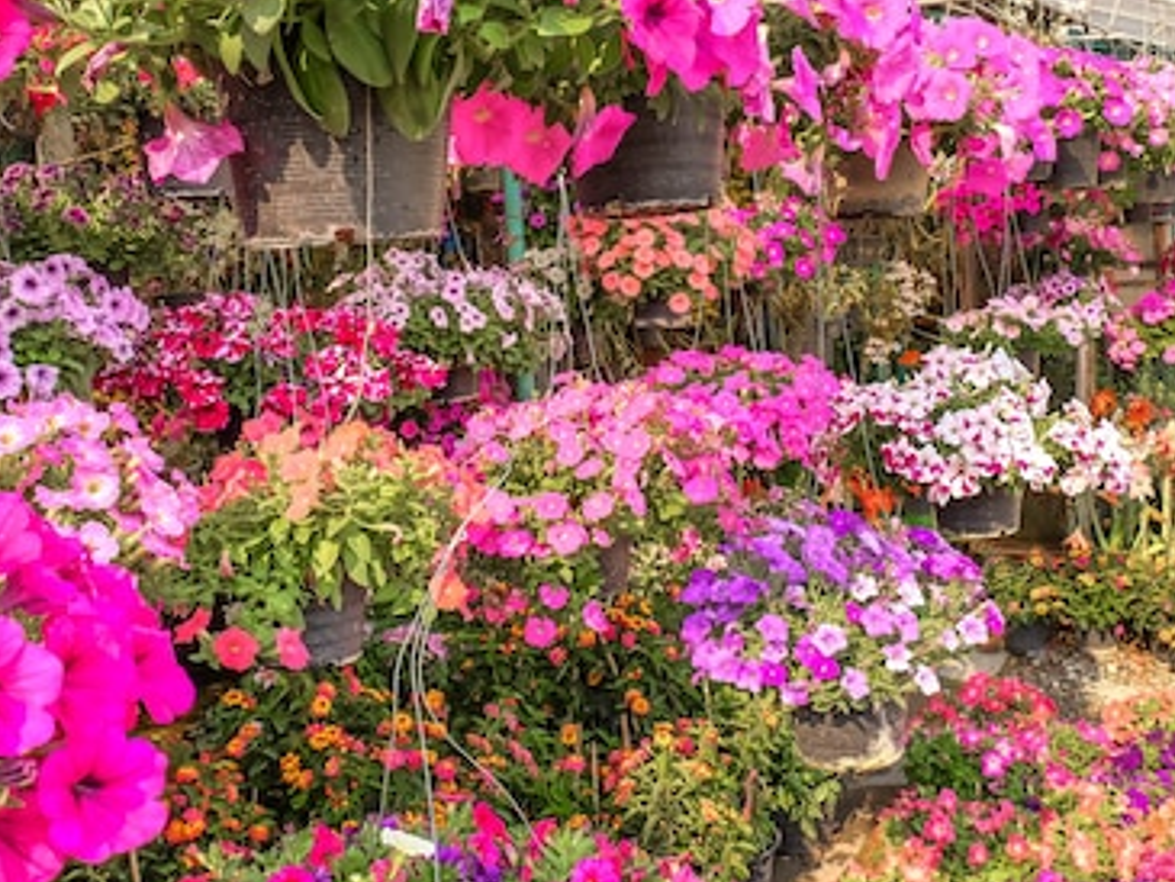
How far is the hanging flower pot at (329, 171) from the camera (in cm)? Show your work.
Opposite edges: (230, 163), (447, 163)
True size ≈ 17.5 cm
Apparent size = 447 - 230 = 217 px
Focal length ≈ 1360 px
Depth = focal length × true size / apparent size = 1360 × 17.5 / 217 = 109.7 cm
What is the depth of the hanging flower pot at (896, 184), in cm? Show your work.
Opposite edges: (839, 181), (930, 181)
True size ≈ 13.3 cm
Apparent size = 930 - 839 = 91 px
Depth = focal length × true size / apparent size = 1360 × 13.3 / 91 = 198.8 cm
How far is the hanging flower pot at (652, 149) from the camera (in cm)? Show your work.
Opposite edges: (577, 184), (722, 183)
True size ≈ 13.9 cm
Apparent size = √((722 - 577)² + (184 - 183)²) = 145 px
Depth = focal length × true size / apparent size = 1360 × 13.9 / 145 = 130.4 cm
